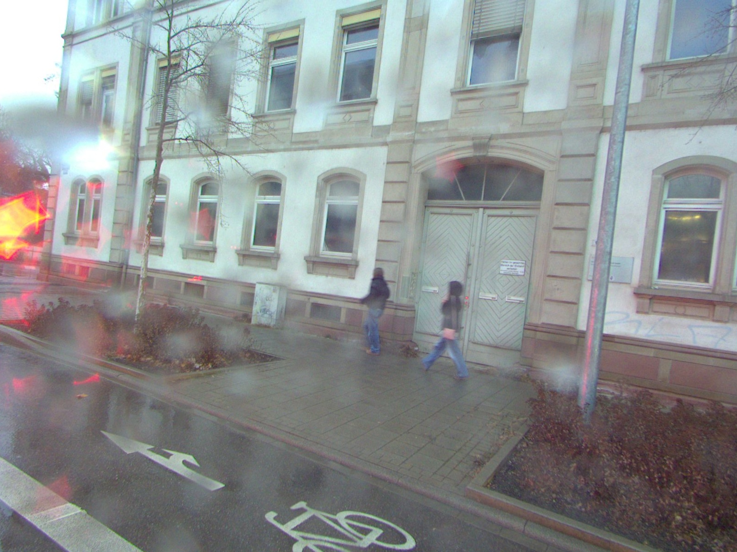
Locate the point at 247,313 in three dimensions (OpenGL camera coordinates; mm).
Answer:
(-3272, -984, -12088)

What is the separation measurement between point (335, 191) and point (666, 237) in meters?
6.91

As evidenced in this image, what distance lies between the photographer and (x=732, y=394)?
23.1 feet

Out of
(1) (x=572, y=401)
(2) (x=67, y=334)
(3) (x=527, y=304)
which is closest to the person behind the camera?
(1) (x=572, y=401)

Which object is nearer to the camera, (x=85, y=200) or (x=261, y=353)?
(x=261, y=353)

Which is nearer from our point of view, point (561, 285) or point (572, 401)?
point (572, 401)

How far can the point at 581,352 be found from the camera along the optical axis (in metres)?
8.11

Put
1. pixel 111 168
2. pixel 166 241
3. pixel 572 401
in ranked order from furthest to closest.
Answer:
pixel 111 168
pixel 166 241
pixel 572 401

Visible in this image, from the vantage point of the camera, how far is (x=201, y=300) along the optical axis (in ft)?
42.9

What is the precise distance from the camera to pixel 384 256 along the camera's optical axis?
10.1 m

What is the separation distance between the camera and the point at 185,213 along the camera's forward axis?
13744 millimetres

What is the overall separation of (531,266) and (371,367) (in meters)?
3.81

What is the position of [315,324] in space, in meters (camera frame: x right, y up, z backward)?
(-1.29, -1.13, -10.97)

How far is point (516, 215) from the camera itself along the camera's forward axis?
928 centimetres

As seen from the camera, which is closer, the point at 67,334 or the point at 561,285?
the point at 67,334

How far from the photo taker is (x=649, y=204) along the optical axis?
783 centimetres

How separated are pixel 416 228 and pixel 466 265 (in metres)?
1.33

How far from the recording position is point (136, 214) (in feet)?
49.2

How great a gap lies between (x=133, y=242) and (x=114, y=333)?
894 cm

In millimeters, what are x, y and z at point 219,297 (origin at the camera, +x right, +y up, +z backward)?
(-4205, -592, -12690)

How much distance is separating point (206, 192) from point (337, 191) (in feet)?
15.7

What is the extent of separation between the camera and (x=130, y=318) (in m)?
7.56

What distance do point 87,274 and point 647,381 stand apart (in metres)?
17.1
